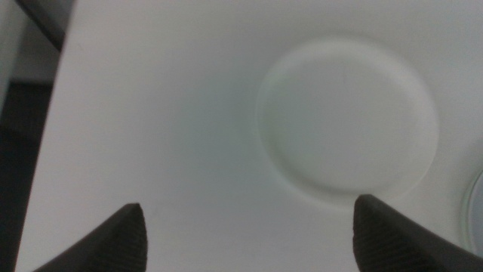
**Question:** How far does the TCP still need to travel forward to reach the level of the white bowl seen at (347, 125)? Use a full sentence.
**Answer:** Only counting the approach direction, the white bowl seen at (347, 125) is forward of the fingertip plane by 24.2 cm.

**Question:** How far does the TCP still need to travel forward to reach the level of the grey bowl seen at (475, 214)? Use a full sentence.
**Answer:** Only counting the approach direction, the grey bowl seen at (475, 214) is forward of the fingertip plane by 18.9 cm.

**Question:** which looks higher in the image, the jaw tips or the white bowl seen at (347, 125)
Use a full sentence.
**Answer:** In the image, the white bowl seen at (347, 125) appears higher than the jaw tips.

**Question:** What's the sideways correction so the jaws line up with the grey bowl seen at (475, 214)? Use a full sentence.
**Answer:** The lateral offset of the grey bowl seen at (475, 214) from the gripper fingertips is 22.9 cm to the right.

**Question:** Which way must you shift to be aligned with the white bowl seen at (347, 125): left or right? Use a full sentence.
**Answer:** The white bowl seen at (347, 125) lies to the gripper's right.

